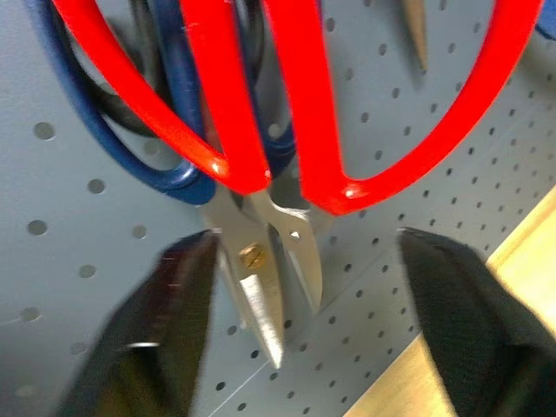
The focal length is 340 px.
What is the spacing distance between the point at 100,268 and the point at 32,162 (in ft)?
0.154

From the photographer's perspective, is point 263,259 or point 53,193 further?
point 263,259

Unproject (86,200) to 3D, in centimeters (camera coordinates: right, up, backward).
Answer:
(-7.0, 0.4, -12.6)

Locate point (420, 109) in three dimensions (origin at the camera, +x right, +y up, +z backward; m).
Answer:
(0.083, 0.059, -0.199)

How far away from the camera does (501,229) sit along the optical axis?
292mm

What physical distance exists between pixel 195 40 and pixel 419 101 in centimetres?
16.4

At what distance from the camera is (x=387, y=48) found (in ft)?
0.570

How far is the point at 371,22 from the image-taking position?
16.5 cm

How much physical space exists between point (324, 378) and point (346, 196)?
190mm

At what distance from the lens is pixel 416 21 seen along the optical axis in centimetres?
16.4

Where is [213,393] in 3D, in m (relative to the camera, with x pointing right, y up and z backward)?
(-0.035, -0.100, -0.187)

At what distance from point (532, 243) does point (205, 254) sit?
12.06 inches

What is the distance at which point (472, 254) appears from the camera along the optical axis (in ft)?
0.264

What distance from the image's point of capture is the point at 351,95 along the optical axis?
6.76 inches

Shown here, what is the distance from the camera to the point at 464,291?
7.1 centimetres

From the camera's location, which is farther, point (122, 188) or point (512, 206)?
point (512, 206)

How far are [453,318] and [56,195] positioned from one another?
129 mm

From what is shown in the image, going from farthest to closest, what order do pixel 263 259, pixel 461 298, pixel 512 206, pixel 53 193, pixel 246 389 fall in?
pixel 512 206, pixel 246 389, pixel 263 259, pixel 53 193, pixel 461 298

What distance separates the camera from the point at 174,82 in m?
0.093

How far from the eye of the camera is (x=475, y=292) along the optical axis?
0.229 feet

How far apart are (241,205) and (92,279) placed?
0.067 metres

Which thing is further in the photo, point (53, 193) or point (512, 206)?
point (512, 206)

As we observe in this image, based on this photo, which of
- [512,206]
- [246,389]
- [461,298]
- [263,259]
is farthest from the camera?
[512,206]
